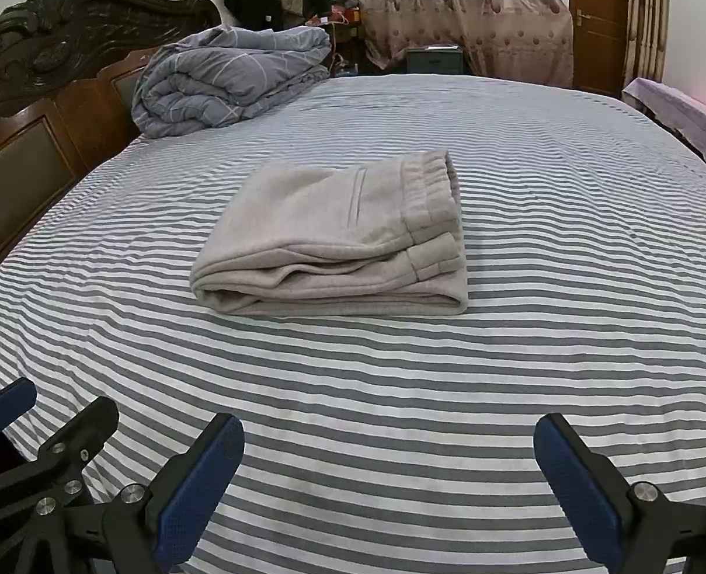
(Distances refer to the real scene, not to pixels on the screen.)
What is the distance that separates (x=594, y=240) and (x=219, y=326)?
44.5cm

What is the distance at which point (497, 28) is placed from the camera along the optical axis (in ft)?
7.837

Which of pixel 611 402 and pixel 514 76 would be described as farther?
pixel 514 76

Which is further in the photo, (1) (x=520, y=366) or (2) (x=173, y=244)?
(2) (x=173, y=244)

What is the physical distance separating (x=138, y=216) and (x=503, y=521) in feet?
2.314

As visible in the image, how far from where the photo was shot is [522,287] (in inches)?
12.81

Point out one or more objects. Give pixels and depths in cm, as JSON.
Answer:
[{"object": "striped bed", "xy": [597, 298], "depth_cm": 29.7}, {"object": "rolled grey-blue duvet", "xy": [229, 79], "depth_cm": 88.2}]

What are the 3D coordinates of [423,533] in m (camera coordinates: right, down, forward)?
(0.042, 0.158, 0.188)

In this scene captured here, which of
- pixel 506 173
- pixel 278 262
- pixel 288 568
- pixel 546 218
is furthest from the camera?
pixel 506 173

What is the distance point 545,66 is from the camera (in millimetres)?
2502

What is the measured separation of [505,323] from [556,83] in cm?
348.7

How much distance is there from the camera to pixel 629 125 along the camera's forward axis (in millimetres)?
775

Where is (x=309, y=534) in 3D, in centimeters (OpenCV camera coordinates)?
(-3.4, 16.6, 20.0)

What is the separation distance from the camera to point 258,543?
7.88 inches

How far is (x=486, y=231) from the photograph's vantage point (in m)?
0.401

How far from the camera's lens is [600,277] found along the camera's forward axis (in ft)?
1.048

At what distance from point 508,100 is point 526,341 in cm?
92.1

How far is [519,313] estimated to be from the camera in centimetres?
30.1
